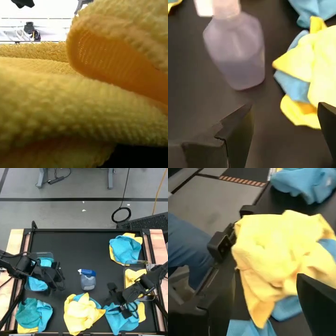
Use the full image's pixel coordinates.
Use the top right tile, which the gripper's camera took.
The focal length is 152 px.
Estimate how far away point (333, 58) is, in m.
0.290
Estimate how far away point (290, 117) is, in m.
0.305
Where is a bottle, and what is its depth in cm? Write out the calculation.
Location: (236, 46)
Endpoints: (204, 45), (264, 45)
Span in pixels = 264 - 204 = 60 px
Physical span ≈ 9.0 cm
Distance from the camera = focal length · physical span / span in pixels = 152 · 9.0 / 60 = 22.8 cm
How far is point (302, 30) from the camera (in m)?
0.386
